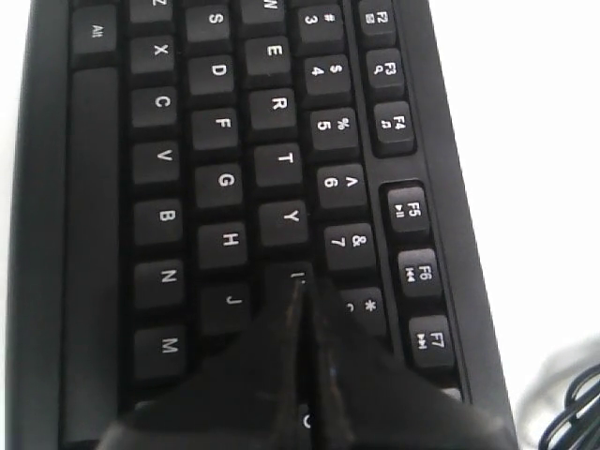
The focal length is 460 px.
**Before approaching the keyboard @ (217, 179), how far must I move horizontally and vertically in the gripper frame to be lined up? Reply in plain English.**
To line the gripper up with the keyboard @ (217, 179) in its own frame, it should move 3 centimeters to the left and 3 centimeters up.

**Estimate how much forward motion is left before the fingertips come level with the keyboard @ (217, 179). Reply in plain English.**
The keyboard @ (217, 179) lies ahead of the gripper tips, along the gripper axis, by 4 centimeters.

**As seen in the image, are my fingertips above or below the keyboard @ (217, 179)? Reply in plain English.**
In the image, the fingertips are below the keyboard @ (217, 179).

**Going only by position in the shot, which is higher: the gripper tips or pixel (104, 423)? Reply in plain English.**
In the shot, the gripper tips appear higher than pixel (104, 423).

